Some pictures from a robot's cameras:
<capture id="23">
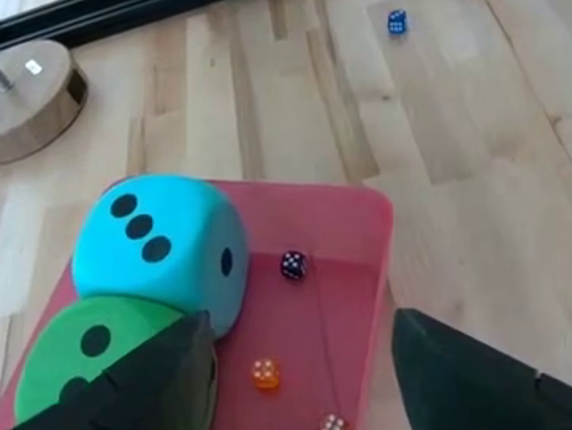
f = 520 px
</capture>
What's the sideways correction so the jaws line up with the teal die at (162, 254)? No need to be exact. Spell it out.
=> left by six centimetres
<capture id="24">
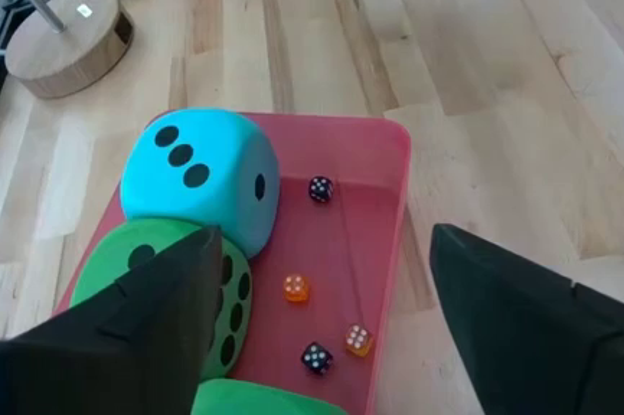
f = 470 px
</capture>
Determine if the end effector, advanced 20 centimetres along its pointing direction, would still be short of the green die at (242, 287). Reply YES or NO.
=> NO
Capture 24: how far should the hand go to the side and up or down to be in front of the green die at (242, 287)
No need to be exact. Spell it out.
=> left by four centimetres, then down by twelve centimetres
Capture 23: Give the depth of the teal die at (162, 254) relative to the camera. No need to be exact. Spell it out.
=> twenty-seven centimetres
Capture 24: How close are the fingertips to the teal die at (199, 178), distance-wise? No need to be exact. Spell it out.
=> eighteen centimetres
